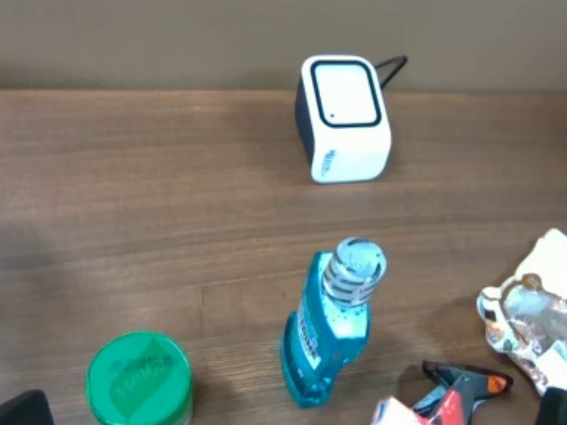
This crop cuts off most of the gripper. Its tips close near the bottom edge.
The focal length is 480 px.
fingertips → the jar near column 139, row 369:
243 mm.
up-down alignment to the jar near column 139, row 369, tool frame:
Down by 137 mm.
